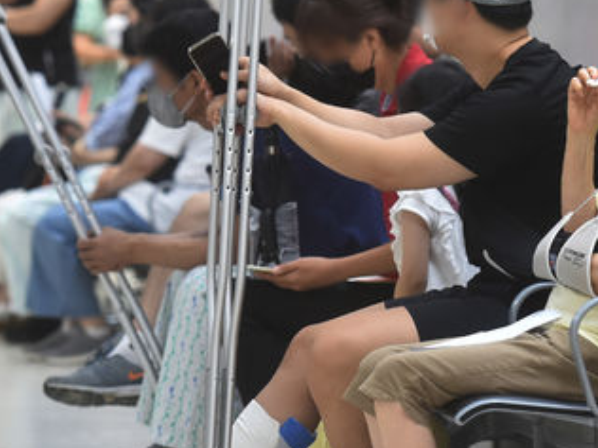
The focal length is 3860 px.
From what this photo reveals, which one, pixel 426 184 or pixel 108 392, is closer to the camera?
pixel 426 184

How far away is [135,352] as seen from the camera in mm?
9805

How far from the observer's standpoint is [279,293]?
8937mm

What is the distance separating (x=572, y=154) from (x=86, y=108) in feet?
36.5

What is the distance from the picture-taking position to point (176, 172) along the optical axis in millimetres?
12805

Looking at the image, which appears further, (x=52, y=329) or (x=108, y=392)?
(x=52, y=329)

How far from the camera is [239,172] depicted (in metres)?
7.66

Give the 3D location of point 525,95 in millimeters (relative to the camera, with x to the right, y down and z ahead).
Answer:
(437, -249, 7480)

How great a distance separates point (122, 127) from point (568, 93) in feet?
26.5

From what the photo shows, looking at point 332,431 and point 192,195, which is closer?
point 332,431

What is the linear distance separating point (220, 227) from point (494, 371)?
109 cm

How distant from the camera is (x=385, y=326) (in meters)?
7.79

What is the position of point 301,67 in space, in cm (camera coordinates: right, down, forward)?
(1, -38, 927)

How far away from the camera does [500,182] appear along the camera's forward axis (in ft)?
25.4

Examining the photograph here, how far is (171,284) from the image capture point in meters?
10.1

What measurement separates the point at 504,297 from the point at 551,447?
0.50 m

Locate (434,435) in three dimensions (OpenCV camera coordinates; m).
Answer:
(0.26, 0.41, 7.40)

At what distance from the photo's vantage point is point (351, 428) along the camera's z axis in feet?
25.5

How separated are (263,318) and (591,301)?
7.33 feet

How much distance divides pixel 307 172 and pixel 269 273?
0.45 metres

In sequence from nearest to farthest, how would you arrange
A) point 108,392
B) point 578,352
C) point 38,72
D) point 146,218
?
point 578,352 → point 108,392 → point 146,218 → point 38,72

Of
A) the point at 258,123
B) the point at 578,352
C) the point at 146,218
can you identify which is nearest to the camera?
the point at 578,352

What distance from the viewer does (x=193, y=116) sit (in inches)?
353
